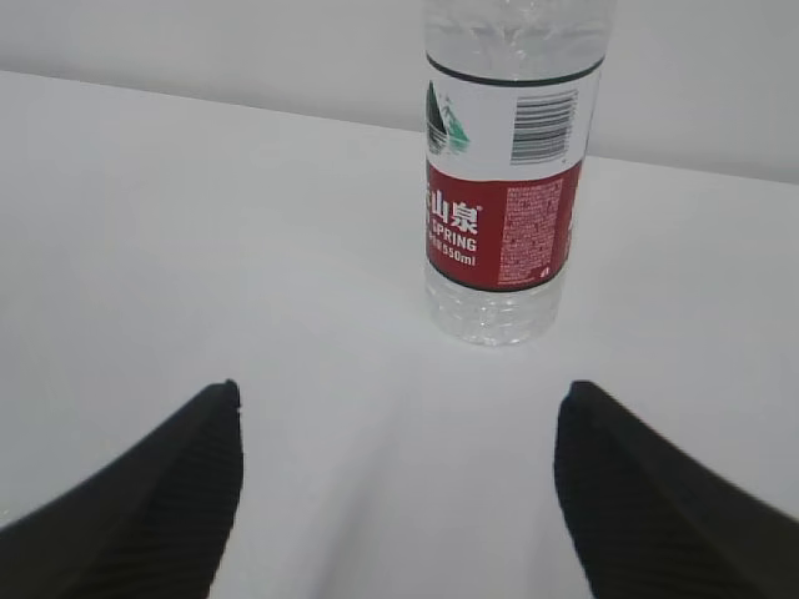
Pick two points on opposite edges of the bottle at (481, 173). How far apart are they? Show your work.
Physical span ≈ 5.9 cm
Edge pixels: (426, 173), (579, 173)
Apparent span = 579 − 426 = 153 px
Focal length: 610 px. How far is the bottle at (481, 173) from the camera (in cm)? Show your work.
Distance from the camera = focal length × physical span ÷ apparent span = 610 × 5.9 ÷ 153 = 23.5 cm
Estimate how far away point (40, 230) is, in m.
0.366
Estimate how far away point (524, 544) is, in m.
0.205
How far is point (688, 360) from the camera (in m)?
0.268
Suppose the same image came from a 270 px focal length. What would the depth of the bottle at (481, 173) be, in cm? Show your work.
Distance from the camera = focal length × physical span ÷ apparent span = 270 × 5.9 ÷ 153 = 10.4 cm
